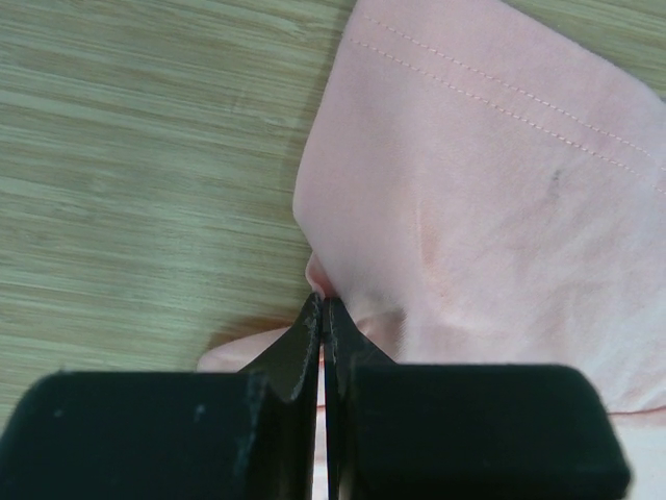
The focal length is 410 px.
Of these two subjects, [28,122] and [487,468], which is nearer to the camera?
[487,468]

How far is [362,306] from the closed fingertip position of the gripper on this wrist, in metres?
0.014

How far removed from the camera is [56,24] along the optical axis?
0.112 meters

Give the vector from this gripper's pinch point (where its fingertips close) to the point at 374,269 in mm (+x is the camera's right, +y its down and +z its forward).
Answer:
(18, -12, -5)

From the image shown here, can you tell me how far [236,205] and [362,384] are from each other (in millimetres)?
107

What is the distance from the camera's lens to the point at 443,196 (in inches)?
5.37

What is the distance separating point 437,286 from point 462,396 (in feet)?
0.388

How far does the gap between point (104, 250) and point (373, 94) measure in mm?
104

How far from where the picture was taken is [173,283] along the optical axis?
0.146 m

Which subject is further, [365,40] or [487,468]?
[365,40]

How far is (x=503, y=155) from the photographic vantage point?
0.132m

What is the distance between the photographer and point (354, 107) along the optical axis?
125mm

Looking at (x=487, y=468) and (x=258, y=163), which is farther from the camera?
(x=258, y=163)

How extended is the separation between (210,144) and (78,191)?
4.6cm

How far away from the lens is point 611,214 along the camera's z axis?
140 mm

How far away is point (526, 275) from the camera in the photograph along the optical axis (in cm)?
14.8

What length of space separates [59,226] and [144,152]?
0.040m

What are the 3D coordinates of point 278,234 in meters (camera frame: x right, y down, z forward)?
(-0.019, -0.006, 0.141)

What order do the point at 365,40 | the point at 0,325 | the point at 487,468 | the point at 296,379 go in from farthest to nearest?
the point at 0,325, the point at 365,40, the point at 296,379, the point at 487,468

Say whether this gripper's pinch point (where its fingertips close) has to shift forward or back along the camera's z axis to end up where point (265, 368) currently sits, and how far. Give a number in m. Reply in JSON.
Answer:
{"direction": "back", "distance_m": 0.067}

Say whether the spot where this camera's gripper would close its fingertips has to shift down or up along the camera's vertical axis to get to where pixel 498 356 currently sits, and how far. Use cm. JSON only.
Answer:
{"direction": "down", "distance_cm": 2.3}

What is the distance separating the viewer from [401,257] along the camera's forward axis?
0.469ft

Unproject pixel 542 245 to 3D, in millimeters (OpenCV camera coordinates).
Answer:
(74, -2, 144)

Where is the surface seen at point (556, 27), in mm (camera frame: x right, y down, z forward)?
(65, -66, 119)

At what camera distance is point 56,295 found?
5.73 inches

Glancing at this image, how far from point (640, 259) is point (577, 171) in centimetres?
4.5

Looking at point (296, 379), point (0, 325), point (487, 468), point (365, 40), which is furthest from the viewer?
point (0, 325)
